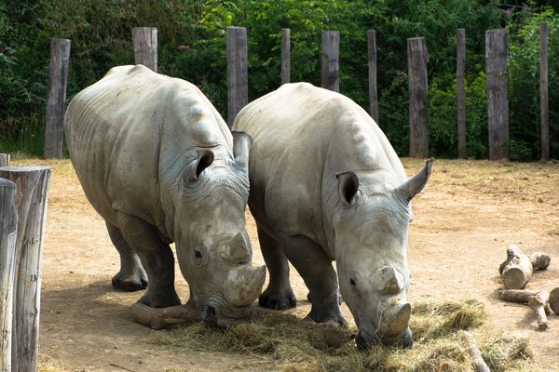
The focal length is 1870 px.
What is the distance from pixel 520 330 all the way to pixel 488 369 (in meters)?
2.28

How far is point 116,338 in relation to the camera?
40.3 feet

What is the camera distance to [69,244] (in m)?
18.8

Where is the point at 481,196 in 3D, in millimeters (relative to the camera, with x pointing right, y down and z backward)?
(2539, 135, -23568)

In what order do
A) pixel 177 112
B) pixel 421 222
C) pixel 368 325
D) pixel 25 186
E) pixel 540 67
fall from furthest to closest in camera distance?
pixel 540 67 → pixel 421 222 → pixel 177 112 → pixel 368 325 → pixel 25 186

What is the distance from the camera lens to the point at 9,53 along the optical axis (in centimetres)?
3305

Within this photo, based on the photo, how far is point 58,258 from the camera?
1767 cm

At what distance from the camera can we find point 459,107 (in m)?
29.3

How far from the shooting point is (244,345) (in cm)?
1175

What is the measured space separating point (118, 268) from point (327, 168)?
510cm

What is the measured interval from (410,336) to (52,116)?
1839 cm

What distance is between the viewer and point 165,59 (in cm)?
3294

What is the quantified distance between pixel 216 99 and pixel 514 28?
592 centimetres

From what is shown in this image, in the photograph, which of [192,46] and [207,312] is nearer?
[207,312]

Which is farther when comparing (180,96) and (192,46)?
(192,46)

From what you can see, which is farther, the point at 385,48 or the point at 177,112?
the point at 385,48

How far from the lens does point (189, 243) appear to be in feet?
40.3

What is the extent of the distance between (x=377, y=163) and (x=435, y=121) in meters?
18.2

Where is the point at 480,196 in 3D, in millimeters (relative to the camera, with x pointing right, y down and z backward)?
(2528, 135, -23568)

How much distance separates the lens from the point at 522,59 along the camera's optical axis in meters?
29.7

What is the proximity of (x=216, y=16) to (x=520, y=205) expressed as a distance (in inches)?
459

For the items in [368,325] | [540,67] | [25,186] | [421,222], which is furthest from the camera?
[540,67]

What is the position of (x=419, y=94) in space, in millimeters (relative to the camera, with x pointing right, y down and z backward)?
(2230, -1459, -29767)
